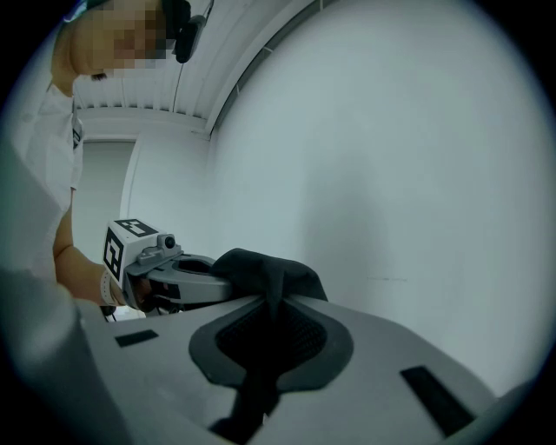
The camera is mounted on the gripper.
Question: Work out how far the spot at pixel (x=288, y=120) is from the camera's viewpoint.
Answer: From the lens, the spot at pixel (x=288, y=120) is about 50.7 centimeters away.

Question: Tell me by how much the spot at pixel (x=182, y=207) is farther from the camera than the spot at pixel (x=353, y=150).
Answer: The camera's distance to the spot at pixel (x=182, y=207) is greater than its distance to the spot at pixel (x=353, y=150) by 97.7 centimeters.

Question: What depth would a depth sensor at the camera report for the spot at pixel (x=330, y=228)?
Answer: Looking through the camera, the spot at pixel (x=330, y=228) is about 36.8 centimeters away.

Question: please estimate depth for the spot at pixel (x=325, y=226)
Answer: The camera depth at the spot at pixel (x=325, y=226) is 38.2 centimeters.

